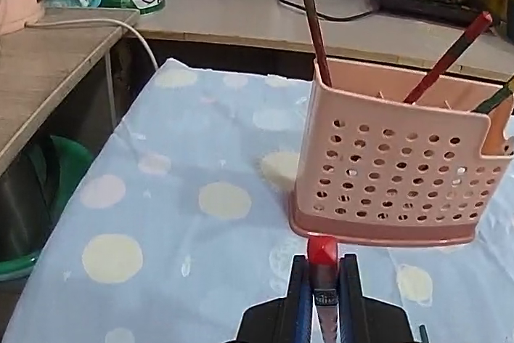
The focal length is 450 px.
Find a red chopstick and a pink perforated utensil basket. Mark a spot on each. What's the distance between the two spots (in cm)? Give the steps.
Red chopstick: at (482, 22), depth ~ 25.9 cm
Pink perforated utensil basket: at (389, 173), depth ~ 36.0 cm
Difference across the image ~ 10.8 cm
Depth difference = 36.0 - 25.9 = 10.1 cm
Distance = sqrt(difference across the image**2 + depth difference**2) = sqrt(10.8**2 + 10.1**2) = 14.8 cm
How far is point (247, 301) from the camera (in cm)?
32.9
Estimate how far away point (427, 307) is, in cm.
34.9
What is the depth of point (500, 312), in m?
0.351
